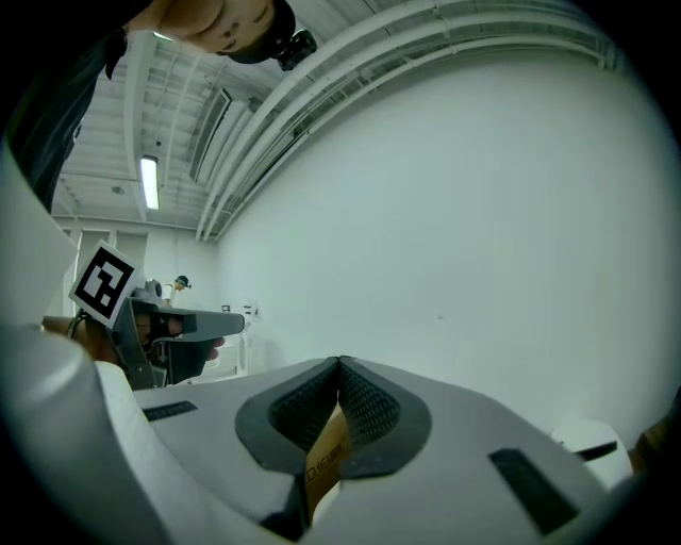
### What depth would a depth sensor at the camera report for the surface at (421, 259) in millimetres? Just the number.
671

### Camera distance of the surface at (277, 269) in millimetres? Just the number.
1382

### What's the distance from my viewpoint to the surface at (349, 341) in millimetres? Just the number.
877

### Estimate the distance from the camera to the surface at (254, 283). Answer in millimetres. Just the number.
1680

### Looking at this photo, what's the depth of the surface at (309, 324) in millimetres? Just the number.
1091

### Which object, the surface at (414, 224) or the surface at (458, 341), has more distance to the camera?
surface at (414, 224)

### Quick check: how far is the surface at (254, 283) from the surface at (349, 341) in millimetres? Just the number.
1324

